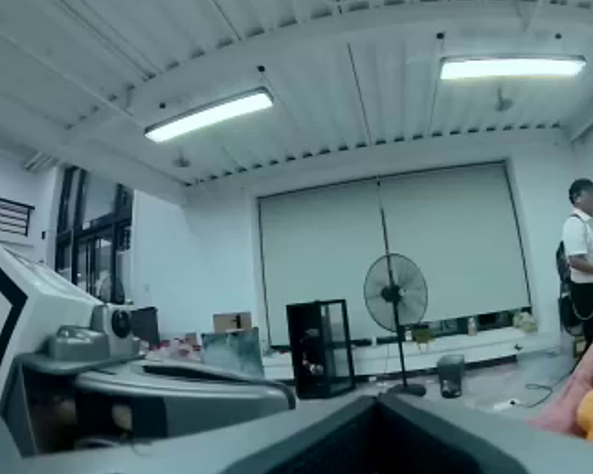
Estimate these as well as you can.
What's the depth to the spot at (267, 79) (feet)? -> 7.2ft
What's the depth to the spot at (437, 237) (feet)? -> 10.0ft
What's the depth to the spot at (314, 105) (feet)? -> 8.4ft
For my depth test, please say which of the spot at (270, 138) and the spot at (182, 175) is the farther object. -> The spot at (182, 175)
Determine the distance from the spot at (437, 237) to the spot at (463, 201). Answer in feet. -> 1.9ft
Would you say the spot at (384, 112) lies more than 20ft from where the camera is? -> No
